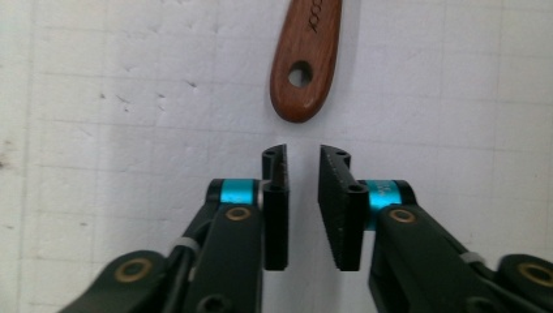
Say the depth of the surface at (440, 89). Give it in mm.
117 millimetres.
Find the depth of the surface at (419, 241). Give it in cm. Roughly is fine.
6 centimetres.
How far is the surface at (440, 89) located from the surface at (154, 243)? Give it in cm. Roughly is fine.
14 centimetres.
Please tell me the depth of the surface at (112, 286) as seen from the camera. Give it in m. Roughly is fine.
0.05 metres.
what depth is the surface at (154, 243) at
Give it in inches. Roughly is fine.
5 inches.
